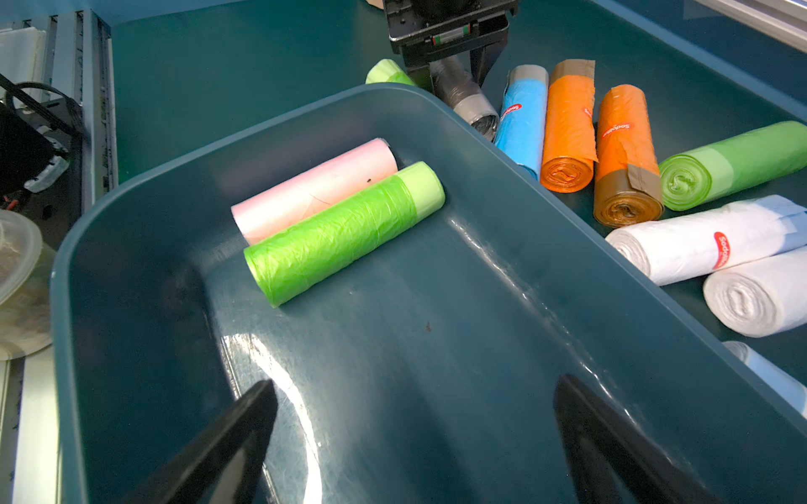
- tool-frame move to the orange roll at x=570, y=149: 5.7 in right, 1.7 in up and 7.9 in forward
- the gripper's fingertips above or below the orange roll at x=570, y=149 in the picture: Below
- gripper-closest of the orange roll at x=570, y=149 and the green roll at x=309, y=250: The green roll
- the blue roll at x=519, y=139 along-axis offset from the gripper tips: 8.3 in
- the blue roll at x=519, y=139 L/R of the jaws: Right
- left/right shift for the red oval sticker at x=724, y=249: 9.1 in right
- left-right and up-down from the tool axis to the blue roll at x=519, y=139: 4.0 in right and 1.9 in up
